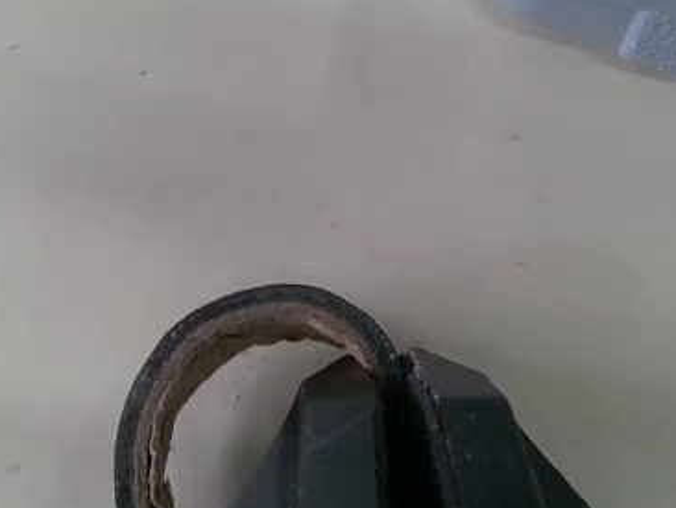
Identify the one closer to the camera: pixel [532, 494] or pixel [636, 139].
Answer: pixel [532, 494]
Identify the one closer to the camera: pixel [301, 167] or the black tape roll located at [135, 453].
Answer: the black tape roll located at [135, 453]
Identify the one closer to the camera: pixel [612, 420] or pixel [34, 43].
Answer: pixel [612, 420]
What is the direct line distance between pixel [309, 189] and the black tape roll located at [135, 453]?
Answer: 0.047 m
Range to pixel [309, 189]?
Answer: 0.113 m
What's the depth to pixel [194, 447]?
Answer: 0.101 m
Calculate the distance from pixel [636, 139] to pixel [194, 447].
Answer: 0.080 m
